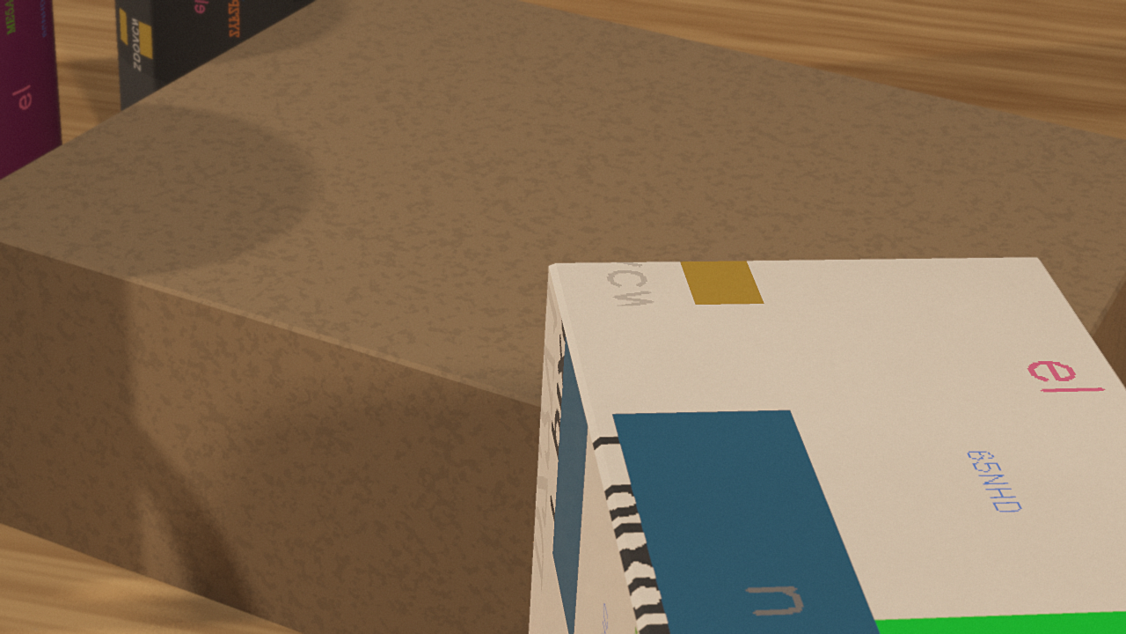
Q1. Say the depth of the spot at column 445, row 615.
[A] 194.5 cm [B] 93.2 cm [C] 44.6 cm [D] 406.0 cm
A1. [C]

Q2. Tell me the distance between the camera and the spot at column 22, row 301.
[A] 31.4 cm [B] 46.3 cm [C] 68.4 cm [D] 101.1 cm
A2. [B]

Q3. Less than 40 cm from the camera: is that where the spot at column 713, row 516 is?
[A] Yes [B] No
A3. [A]

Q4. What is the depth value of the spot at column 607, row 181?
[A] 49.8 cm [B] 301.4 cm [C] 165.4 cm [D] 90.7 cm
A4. [A]

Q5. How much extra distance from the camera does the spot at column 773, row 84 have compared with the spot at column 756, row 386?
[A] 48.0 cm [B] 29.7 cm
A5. [B]

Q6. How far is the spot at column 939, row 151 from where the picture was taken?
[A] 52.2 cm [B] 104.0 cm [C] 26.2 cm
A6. [A]

